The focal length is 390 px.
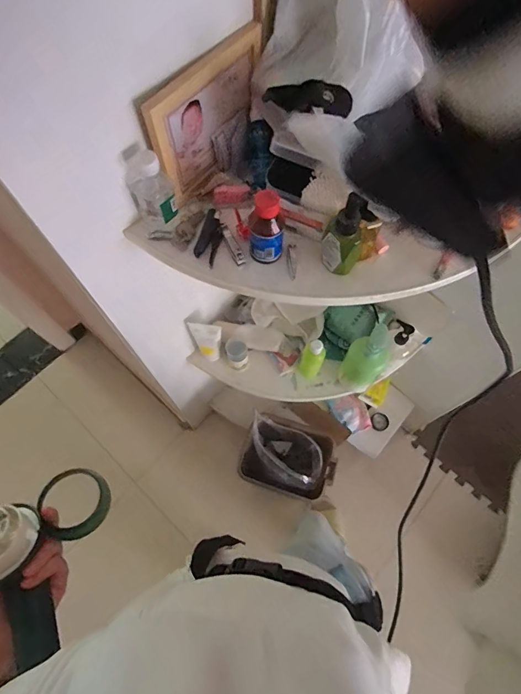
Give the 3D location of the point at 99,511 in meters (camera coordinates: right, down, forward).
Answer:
(-0.174, 0.177, 0.420)

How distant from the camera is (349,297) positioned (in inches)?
19.93

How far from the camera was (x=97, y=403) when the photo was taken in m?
1.569

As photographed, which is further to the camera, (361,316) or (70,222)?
(361,316)

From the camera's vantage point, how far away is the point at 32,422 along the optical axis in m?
1.565

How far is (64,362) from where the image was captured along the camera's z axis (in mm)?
1627

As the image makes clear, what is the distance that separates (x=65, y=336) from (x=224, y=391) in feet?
2.476

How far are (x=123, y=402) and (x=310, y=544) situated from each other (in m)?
1.096

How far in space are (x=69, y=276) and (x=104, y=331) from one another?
291mm

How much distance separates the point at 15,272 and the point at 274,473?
1116 millimetres

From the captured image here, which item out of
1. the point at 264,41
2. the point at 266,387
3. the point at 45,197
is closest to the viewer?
the point at 264,41

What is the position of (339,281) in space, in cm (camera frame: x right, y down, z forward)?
(10.5, -8.6, 51.5)

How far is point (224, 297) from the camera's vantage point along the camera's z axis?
957 millimetres

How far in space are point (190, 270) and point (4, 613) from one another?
0.413 meters

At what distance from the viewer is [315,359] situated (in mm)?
858

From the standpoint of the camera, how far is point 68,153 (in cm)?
57.7

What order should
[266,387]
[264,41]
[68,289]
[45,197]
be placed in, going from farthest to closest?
[68,289] > [266,387] > [45,197] > [264,41]

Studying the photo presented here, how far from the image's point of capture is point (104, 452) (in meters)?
1.503

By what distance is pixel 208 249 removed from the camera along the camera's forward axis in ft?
1.742

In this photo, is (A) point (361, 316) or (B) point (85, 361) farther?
(B) point (85, 361)

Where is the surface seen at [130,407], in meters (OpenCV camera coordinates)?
(-0.516, 0.240, 1.549)

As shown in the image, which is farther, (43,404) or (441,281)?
(43,404)

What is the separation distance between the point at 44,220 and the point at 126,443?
102.4 centimetres
